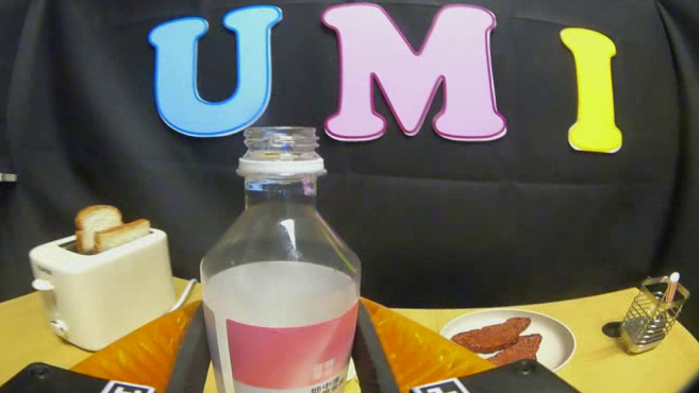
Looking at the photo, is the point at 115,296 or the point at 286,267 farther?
the point at 115,296

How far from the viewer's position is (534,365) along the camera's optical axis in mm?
82

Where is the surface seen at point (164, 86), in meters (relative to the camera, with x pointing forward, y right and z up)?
(0.672, -0.414, 0.283)

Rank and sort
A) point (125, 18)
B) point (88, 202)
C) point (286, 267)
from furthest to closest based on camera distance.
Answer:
point (88, 202), point (125, 18), point (286, 267)

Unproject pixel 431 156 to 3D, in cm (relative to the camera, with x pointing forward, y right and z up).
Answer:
(63.0, 15.3, 8.1)

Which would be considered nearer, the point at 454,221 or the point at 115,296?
the point at 115,296

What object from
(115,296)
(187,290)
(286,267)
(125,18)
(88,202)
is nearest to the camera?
(286,267)

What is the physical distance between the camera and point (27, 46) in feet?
2.18

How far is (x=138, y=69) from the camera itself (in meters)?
0.68

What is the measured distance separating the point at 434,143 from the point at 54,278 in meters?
0.66

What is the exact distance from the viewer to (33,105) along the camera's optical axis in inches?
28.89

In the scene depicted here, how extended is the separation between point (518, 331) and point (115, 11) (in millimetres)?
1198

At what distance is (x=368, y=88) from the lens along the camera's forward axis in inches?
24.53

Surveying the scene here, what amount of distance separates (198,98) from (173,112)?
0.07 meters

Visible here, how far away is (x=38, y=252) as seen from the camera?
0.33 metres

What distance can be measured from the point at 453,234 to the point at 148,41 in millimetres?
848

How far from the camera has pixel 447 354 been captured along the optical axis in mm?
105

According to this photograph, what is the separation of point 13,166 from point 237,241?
122.3 cm

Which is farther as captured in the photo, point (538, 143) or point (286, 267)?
point (538, 143)

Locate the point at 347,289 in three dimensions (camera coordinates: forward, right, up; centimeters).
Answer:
(11.8, 0.0, -3.7)

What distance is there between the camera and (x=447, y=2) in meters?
0.58

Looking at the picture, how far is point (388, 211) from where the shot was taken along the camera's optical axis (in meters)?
0.66

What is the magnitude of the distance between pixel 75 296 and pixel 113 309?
0.211 feet
